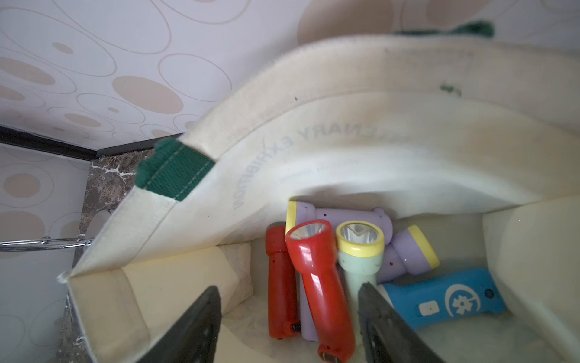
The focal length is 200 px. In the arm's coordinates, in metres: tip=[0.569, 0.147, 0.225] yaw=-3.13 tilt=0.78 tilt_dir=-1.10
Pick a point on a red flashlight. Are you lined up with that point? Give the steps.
Red flashlight: pixel (316, 273)
Going straight down, the gripper lands at: (332, 265)
Offset right in the image ≈ -0.013 m
Offset up in the image ≈ -0.007 m
Image right, in the arm's axes = (cos(yaw), sin(yaw)) = (cos(-3.13), sin(-3.13)) = (-1.000, -0.012)
Image up, in the arm's axes = (-sin(yaw), cos(yaw)) = (0.012, -1.000)
Move = offset right × image right + offset up × image up = -0.013 × (-1.000, -0.012) + (-0.007) × (0.012, -1.000) = (0.013, 0.007) m
Goal = tip + move = (0.569, 0.147) + (0.013, 0.007) = (0.582, 0.154) m
Distance to move = √(0.013² + 0.007²) = 0.015 m
Lined up (within 0.02 m)? 0.015 < 0.02, so yes
